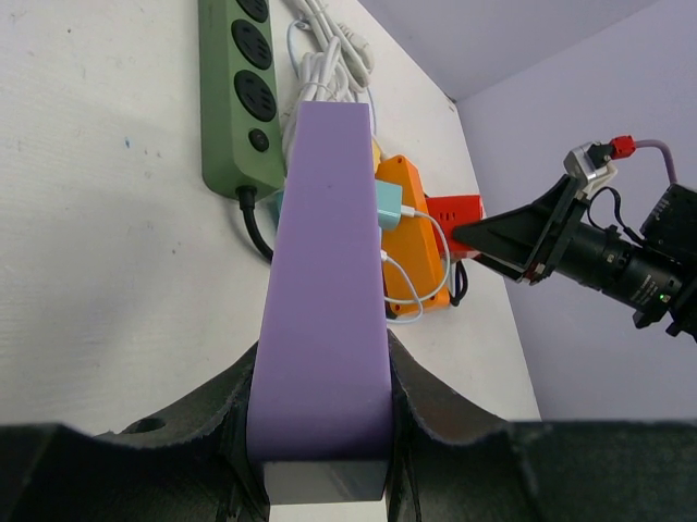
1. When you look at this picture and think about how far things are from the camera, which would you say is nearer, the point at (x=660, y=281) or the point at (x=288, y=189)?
the point at (x=288, y=189)
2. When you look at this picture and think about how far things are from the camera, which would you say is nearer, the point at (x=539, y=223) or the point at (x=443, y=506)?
the point at (x=443, y=506)
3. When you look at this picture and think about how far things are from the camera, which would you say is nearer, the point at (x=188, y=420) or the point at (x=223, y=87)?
the point at (x=188, y=420)
